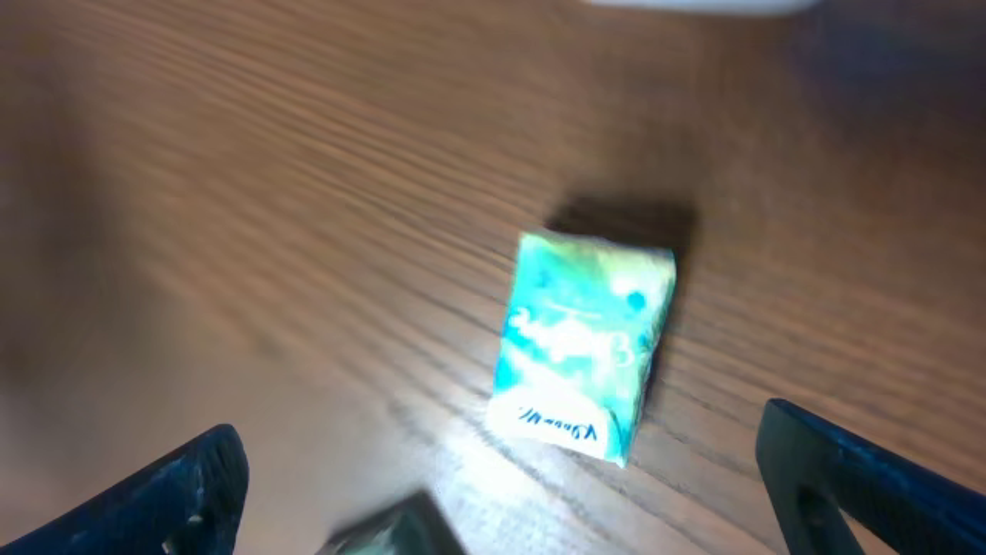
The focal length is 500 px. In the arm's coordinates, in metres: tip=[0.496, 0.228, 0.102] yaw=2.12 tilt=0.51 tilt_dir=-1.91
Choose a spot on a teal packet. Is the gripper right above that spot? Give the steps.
Teal packet: pixel (586, 347)
Going straight down, the gripper lands at: (565, 371)
Offset right in the picture: about 0.007 m
Offset up in the picture: about 0.009 m
Picture right, in the arm's axes = (cos(yaw), sin(yaw)) = (cos(2.12), sin(2.12)) = (-0.522, 0.853)
Picture up, in the arm's axes = (-sin(yaw), cos(yaw)) = (-0.853, -0.522)
Move = offset right * picture right + offset up * picture up = 0.007 * (-0.522, 0.853) + 0.009 * (-0.853, -0.522) = (-0.011, 0.001) m
Goal = tip + move = (0.496, 0.228) + (-0.011, 0.001) = (0.485, 0.229) m
Distance to move = sqrt((-0.011)^2 + 0.001^2) = 0.011 m
Lined up (within 0.02 m)? 0.011 < 0.02, so yes
